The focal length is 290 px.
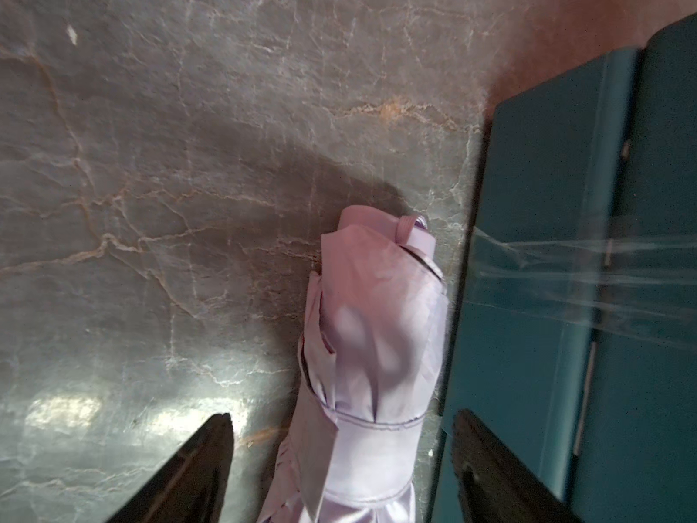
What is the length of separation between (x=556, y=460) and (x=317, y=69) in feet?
0.675

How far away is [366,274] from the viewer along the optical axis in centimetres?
10.6

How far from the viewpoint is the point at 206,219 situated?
13.0 centimetres

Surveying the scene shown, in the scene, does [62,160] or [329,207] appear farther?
[329,207]

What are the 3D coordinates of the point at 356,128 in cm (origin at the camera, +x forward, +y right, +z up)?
(16.0, 0.4, 6.8)

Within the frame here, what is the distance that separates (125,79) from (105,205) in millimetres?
48

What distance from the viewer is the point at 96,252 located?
0.113 meters

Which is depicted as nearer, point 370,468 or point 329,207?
point 370,468

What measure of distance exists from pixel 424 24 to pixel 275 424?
0.228 m

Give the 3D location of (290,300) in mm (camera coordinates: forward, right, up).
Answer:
(149, -30, -19)

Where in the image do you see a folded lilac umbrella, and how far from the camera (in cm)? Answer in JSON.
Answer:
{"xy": [377, 344], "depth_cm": 10.5}

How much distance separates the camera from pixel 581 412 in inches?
5.12

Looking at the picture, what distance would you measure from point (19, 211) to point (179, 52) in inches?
3.29

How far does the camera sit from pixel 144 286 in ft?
0.397

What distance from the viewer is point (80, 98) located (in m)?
0.108

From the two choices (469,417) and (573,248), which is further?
(573,248)

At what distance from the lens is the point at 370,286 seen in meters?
0.105

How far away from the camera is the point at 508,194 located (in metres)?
0.174
